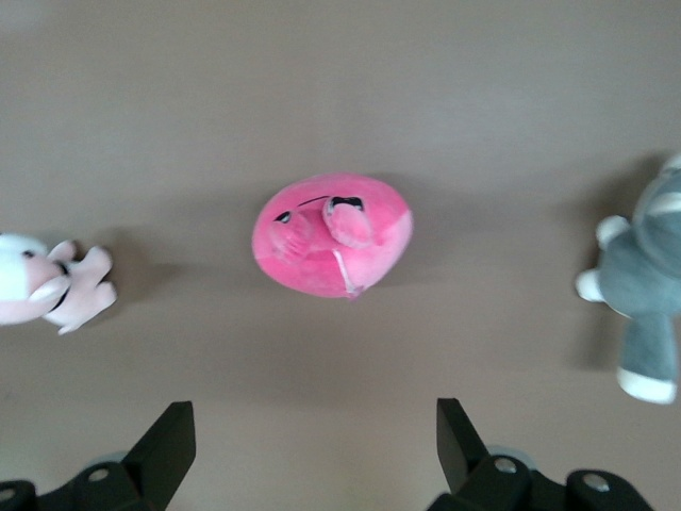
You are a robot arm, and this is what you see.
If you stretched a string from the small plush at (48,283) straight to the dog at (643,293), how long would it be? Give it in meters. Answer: About 0.701 m.
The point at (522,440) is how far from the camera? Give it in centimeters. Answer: I'd say 60.9 cm.
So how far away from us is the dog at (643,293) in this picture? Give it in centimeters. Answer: I'd estimate 45.3 cm.
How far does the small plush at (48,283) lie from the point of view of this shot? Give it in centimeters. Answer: Close to 50.7 cm.
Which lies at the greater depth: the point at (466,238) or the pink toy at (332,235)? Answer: The more distant is the point at (466,238).
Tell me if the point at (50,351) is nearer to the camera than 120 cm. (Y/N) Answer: Y.
